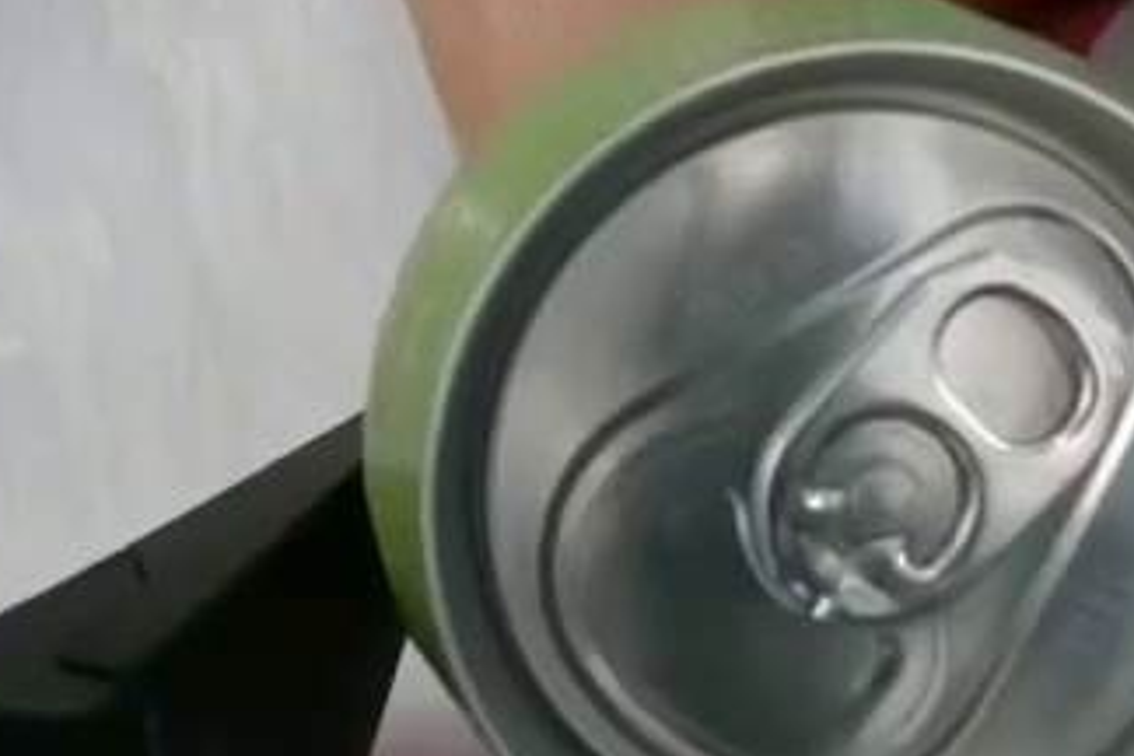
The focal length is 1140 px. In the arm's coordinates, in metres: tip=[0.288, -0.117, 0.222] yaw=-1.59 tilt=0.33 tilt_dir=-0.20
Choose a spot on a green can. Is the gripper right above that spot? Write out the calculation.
Green can: at (852, 453)
Going straight down, the gripper lands at: (780, 466)
Gap right in the image ≈ -0.001 m
Gap up in the image ≈ 0.009 m
Image right, in the arm's axes = (cos(yaw), sin(yaw)) = (cos(-1.59), sin(-1.59)) = (-0.019, -1.000)
Image up, in the arm's axes = (-sin(yaw), cos(yaw)) = (1.000, -0.019)
Move = gap right × image right + gap up × image up = -0.001 × (-0.019, -1.000) + 0.009 × (1.000, -0.019) = (0.009, 0.001) m
New position = tip + move = (0.288, -0.117) + (0.009, 0.001) = (0.297, -0.116) m
Length of the move = √(0.009² + 0.001²) = 0.009 m
Lined up (within 0.02 m)? 0.009 < 0.02, so yes
